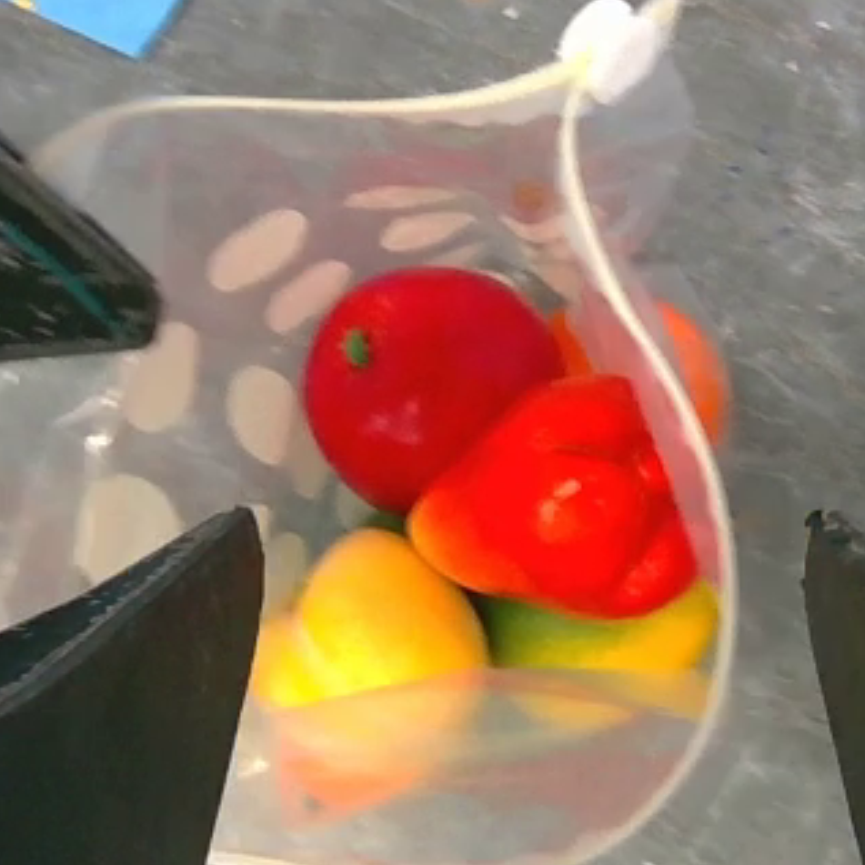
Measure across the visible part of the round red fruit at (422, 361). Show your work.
Real size ≈ 7.2 cm
Opposite edges: (322, 448), (508, 288)
Apparent size = √((508 − 322)² + (448 − 288)²) = 245 px
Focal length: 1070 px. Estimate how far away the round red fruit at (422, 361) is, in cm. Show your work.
Distance = focal length × real size / apparent size = 1070 × 7.2 / 245 = 31.4 cm
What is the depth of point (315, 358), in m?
0.313
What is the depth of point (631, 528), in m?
0.251
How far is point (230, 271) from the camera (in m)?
0.262
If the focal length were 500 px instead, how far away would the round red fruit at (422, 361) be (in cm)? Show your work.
Distance = focal length × real size / apparent size = 500 × 7.2 / 245 = 14.7 cm
